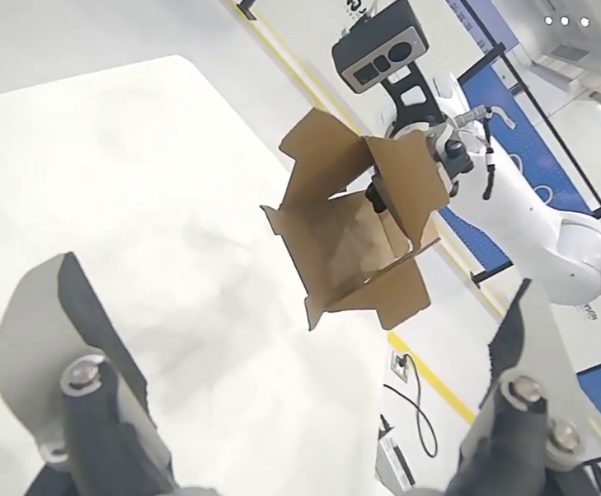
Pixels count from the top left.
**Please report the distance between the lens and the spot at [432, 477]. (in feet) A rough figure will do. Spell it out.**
five feet

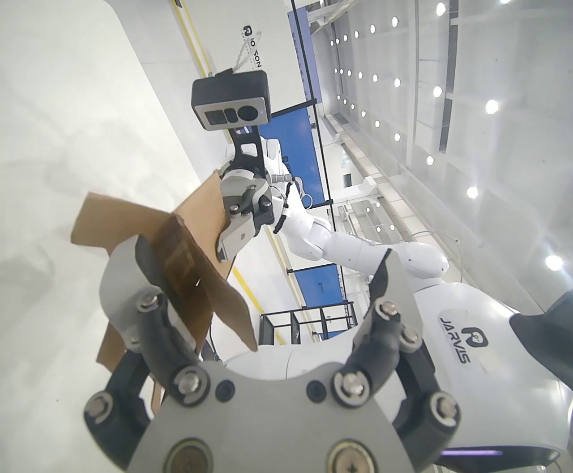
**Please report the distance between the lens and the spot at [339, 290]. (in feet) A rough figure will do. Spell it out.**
thirteen feet

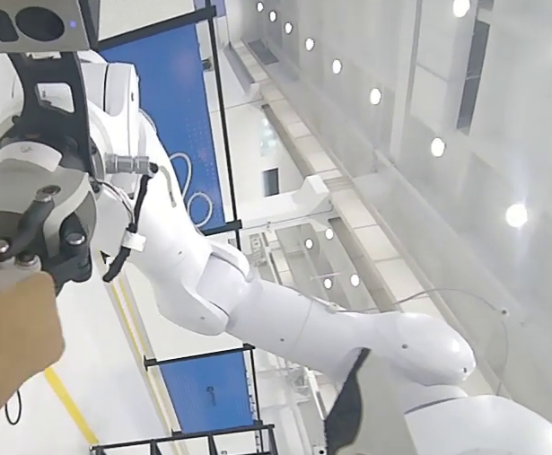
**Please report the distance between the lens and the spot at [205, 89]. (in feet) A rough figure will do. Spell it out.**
ten feet

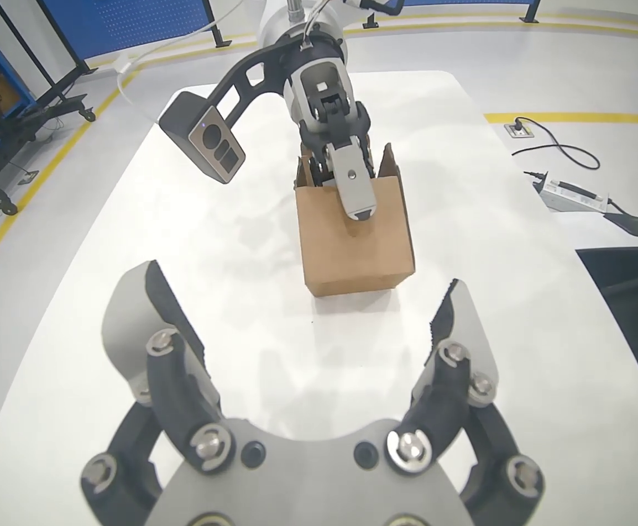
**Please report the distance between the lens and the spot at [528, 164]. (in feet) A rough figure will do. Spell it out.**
four feet

